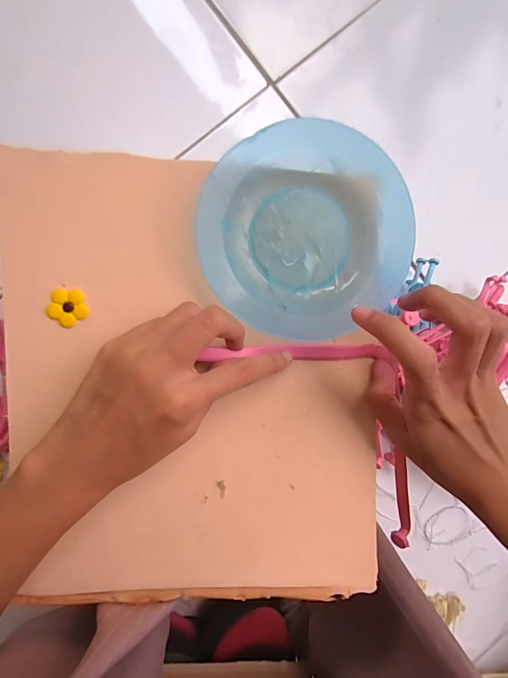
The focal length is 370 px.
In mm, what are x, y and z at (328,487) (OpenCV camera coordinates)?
(50, 100, 249)

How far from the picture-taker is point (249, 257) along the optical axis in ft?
0.784

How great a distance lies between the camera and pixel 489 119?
51.0 centimetres

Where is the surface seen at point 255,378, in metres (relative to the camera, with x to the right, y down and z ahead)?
(0.001, 0.023, 0.212)

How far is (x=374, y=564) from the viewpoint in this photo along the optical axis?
9.78 inches

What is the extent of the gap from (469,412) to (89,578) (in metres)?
0.256

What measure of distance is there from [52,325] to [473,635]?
0.668m

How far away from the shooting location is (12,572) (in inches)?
7.79

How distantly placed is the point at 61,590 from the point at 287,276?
0.248 metres

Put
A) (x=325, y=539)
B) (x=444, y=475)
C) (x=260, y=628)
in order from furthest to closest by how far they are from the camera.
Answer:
(x=260, y=628), (x=325, y=539), (x=444, y=475)

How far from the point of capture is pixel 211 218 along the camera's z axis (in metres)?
0.224

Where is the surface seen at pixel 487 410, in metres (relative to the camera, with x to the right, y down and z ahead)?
(0.135, 0.042, 0.214)

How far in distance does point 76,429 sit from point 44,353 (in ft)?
0.199

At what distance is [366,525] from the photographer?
24.8 centimetres

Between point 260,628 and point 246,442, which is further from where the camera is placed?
point 260,628

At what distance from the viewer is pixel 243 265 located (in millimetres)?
235

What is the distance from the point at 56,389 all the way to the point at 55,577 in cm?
11.9

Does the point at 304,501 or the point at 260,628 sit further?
the point at 260,628

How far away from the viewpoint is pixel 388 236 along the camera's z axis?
237 millimetres

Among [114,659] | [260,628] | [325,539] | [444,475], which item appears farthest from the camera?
[260,628]

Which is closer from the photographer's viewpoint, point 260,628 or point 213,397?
point 213,397

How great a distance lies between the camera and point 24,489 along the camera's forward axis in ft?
0.648

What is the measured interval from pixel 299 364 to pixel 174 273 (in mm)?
102
